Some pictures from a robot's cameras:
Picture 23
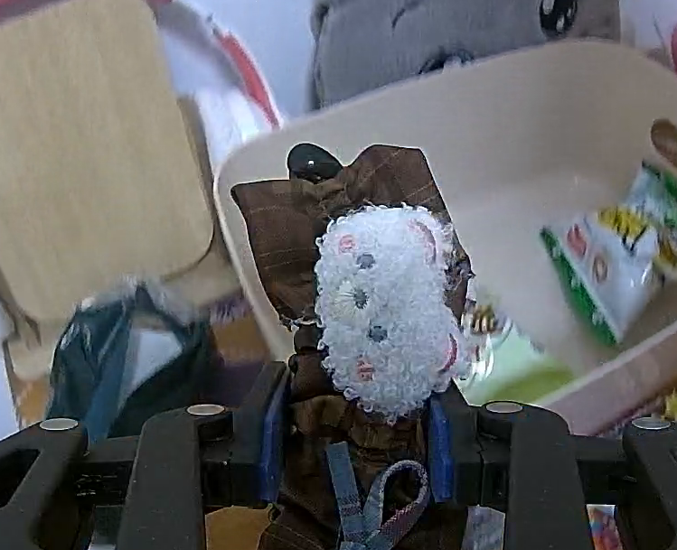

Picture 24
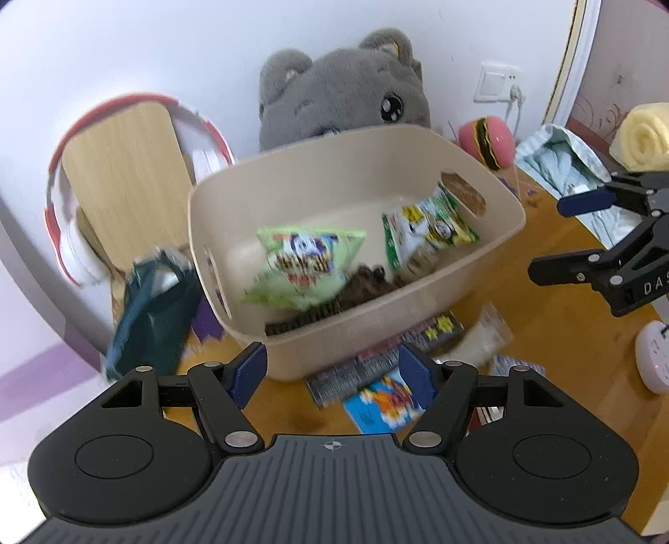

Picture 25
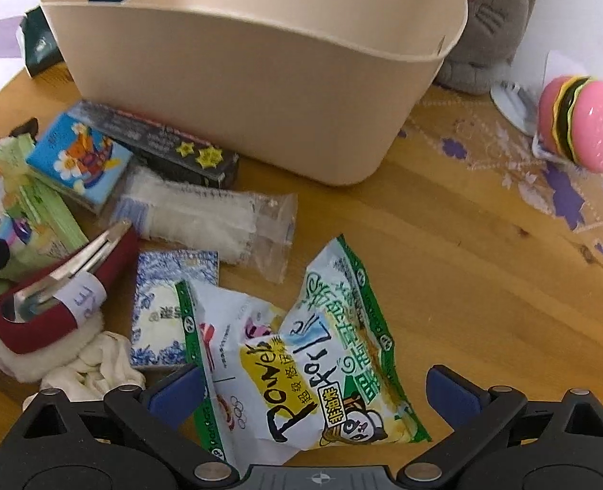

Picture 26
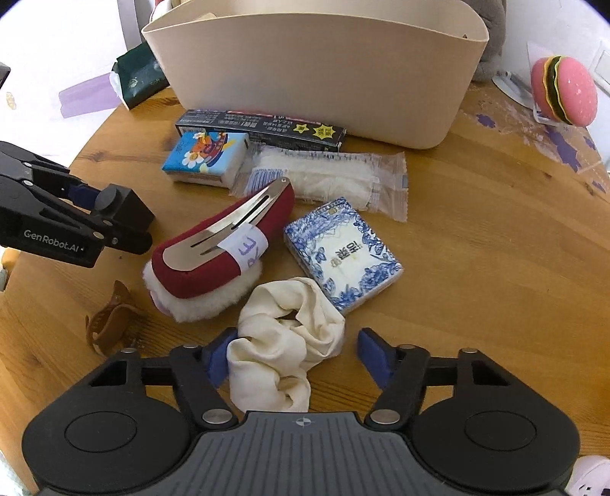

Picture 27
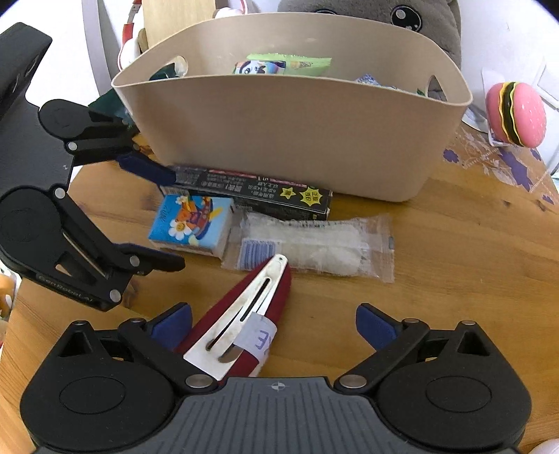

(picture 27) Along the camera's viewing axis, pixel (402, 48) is 20.7 cm out.
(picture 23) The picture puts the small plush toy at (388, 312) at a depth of 11.9 cm.
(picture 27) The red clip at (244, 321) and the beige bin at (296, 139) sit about 12.5 cm from each other.
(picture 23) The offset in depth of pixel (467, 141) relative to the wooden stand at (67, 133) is 8.0 cm.
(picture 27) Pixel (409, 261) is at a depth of 18.9 cm.
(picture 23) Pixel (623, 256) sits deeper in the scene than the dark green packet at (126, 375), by 5.1 cm.
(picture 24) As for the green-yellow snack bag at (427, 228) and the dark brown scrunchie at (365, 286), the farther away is the green-yellow snack bag.
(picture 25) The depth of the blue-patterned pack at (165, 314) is 16.9 cm.
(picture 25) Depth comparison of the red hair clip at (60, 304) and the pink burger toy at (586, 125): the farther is the pink burger toy.
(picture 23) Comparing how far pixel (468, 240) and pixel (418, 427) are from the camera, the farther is pixel (468, 240).
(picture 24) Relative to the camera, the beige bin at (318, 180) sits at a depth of 32.7 cm.
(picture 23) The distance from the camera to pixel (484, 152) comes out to 40.5 cm.
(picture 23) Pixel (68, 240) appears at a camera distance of 34.3 cm.
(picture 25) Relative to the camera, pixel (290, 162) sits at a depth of 21.5 cm.
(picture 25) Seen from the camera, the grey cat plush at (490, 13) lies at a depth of 24.4 cm.
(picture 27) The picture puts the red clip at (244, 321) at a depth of 13.9 cm.
